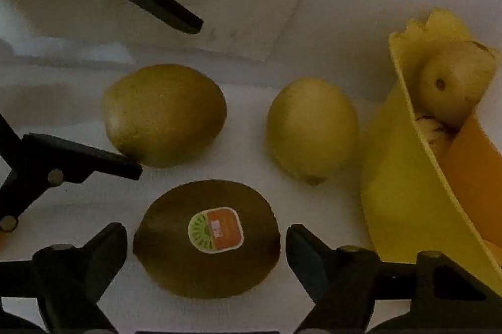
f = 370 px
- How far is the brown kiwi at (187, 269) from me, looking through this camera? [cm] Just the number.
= 13.1
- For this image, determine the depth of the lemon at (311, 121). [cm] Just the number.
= 19.4
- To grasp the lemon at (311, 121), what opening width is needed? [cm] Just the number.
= 5.4
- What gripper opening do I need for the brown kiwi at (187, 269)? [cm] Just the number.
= 5.6
